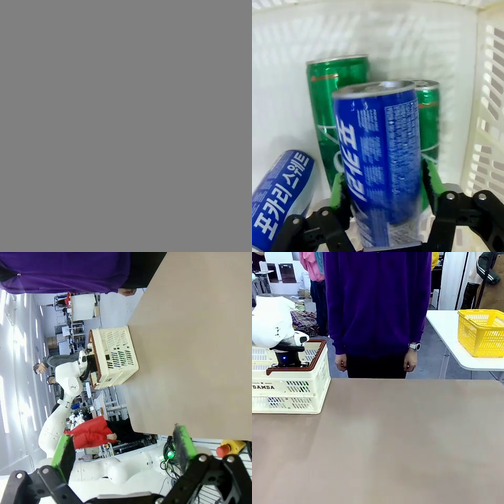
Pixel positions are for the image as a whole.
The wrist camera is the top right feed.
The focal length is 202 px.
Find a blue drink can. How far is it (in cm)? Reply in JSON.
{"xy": [378, 162], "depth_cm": 10.5}
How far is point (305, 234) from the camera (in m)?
0.089
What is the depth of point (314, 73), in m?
0.137
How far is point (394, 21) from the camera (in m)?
0.167
